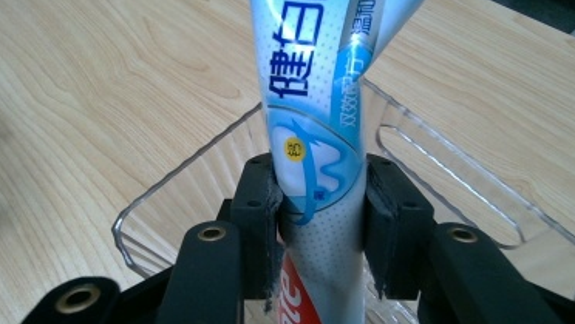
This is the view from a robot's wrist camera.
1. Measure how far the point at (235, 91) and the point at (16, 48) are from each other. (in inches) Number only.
8.2
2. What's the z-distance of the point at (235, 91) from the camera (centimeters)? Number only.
26.3
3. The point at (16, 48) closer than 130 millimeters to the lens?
nope
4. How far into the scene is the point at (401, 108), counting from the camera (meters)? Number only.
0.249
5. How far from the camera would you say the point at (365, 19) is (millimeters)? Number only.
72
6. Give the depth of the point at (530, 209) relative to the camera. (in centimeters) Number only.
20.5
